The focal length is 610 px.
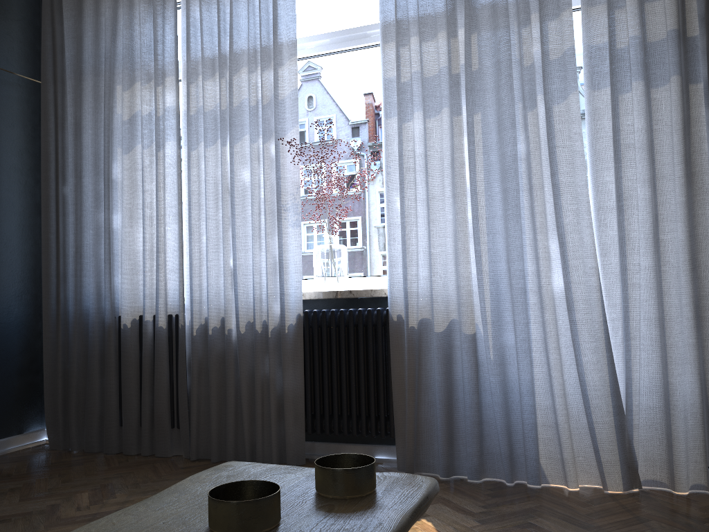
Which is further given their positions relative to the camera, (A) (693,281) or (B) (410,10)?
(B) (410,10)

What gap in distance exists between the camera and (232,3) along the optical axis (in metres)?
3.11

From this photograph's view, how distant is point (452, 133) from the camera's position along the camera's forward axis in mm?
2706

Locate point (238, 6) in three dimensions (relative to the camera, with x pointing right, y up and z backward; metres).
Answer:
(-0.59, 1.37, -3.13)

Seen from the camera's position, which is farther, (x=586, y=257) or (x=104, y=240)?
(x=104, y=240)

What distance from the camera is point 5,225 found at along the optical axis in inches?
138

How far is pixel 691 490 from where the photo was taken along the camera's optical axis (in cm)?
239

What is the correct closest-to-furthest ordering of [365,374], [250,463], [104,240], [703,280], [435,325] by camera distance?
[250,463] → [703,280] → [435,325] → [365,374] → [104,240]

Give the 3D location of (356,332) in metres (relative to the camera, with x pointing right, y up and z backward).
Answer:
(0.01, -0.27, -2.93)

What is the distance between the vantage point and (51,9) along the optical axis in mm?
3549

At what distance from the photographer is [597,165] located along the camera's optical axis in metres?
2.53

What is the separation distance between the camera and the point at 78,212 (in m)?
3.45

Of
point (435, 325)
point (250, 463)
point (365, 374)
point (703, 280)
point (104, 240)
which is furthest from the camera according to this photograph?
point (104, 240)

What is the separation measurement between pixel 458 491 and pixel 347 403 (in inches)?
26.6

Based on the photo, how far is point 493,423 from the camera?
8.61ft

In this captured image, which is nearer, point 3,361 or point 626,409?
point 626,409

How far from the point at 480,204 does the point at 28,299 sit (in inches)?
106

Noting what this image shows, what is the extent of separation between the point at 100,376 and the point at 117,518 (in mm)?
2984

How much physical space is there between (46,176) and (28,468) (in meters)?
1.60

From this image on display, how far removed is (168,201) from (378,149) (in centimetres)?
116

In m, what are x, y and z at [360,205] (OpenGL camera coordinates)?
(0.03, 0.38, -3.29)

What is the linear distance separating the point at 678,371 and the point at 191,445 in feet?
7.37

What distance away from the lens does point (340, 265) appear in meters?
3.10
